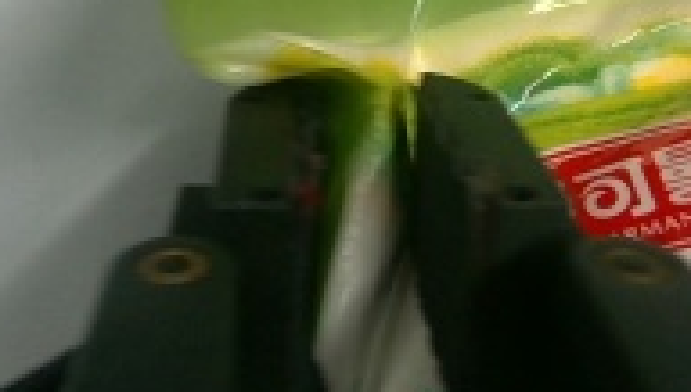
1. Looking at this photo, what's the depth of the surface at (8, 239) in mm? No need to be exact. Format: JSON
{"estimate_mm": 106}
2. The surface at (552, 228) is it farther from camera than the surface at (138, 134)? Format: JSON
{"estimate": false}
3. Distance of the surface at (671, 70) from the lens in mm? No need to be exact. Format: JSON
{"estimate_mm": 106}
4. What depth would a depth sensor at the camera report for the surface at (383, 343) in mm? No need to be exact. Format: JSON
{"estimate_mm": 93}
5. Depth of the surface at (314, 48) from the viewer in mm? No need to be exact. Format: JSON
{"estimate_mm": 94}
